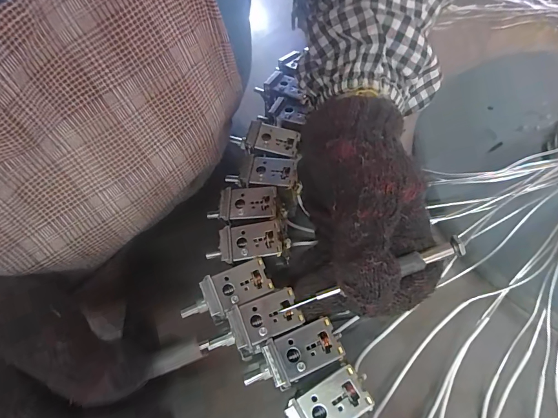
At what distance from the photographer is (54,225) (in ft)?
0.633

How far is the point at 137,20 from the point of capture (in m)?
0.172

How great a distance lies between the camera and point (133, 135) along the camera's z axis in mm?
191

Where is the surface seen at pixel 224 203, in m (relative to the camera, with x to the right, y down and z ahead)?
(-0.036, -0.004, 0.239)

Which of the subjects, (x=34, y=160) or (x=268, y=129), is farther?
(x=268, y=129)

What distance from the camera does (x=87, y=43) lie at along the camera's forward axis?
16.7 cm

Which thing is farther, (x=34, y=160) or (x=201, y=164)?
(x=201, y=164)

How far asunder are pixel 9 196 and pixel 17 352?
0.235ft

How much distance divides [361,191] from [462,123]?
9.03 inches

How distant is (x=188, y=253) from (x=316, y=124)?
178mm

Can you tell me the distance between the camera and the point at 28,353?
157 mm

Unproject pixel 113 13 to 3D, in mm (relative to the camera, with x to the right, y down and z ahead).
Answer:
(-77, -90, 167)

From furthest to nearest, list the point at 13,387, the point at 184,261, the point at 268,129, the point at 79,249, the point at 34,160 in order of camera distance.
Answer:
1. the point at 184,261
2. the point at 268,129
3. the point at 79,249
4. the point at 34,160
5. the point at 13,387

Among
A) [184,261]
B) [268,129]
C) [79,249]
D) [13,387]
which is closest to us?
[13,387]

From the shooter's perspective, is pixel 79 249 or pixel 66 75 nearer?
pixel 66 75

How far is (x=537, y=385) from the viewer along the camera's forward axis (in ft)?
0.687

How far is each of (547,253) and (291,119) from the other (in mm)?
190

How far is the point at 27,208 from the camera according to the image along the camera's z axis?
0.181 meters

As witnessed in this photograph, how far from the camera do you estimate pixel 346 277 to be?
17.8 centimetres

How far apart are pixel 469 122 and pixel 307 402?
0.996 ft

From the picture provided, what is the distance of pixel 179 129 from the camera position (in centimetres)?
20.5

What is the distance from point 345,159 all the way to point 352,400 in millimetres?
120

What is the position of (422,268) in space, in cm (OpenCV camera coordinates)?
(7.3, 3.0, 18.3)
